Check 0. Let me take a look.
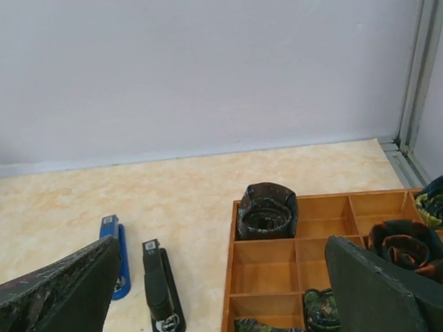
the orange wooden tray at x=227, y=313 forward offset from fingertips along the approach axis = 0.070 meters
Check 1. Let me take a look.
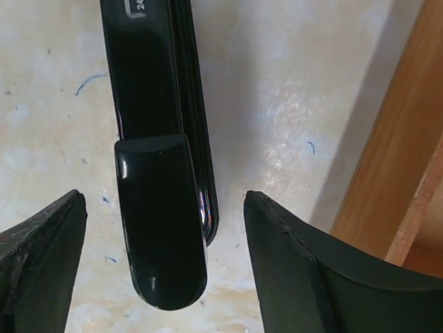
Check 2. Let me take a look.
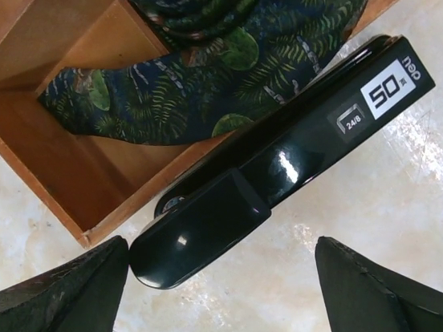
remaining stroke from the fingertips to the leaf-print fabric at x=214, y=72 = 0.035 meters
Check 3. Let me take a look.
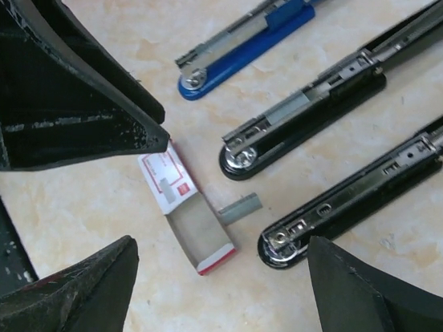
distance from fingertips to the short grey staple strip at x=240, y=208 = 0.152 meters
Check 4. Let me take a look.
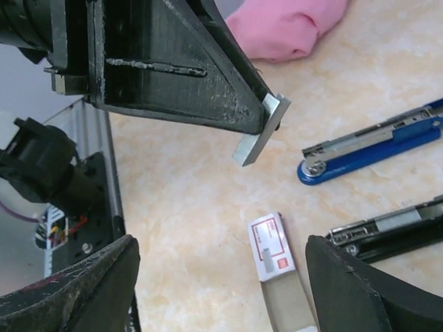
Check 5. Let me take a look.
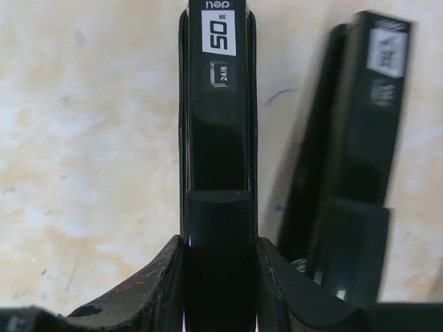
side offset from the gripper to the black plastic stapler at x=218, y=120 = 0.002 meters left
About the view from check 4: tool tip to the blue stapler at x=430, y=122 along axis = 0.198 meters
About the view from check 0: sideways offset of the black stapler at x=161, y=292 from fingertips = 0.081 meters left
